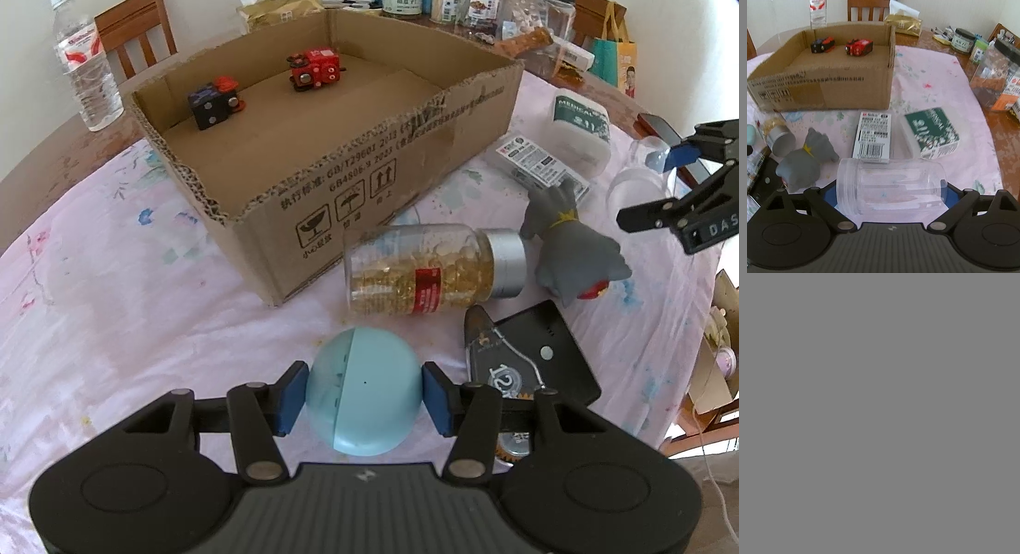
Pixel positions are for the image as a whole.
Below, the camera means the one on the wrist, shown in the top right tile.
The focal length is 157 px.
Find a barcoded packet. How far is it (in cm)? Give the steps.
Position in the image: (873, 136)
Edge pixels: (855, 136), (889, 138)
Size in the image = sqrt((889 - 855)**2 + (138 - 136)**2) = 34 px
Real size ~ 4.5 cm
Depth = focal length * real size / size in the image = 157 * 4.5 / 34 = 20.8 cm
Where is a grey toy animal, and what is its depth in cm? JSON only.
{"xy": [807, 157], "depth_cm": 14.9}
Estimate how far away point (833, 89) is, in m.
0.19
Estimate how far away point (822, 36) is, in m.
0.31
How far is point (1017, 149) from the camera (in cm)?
23.8
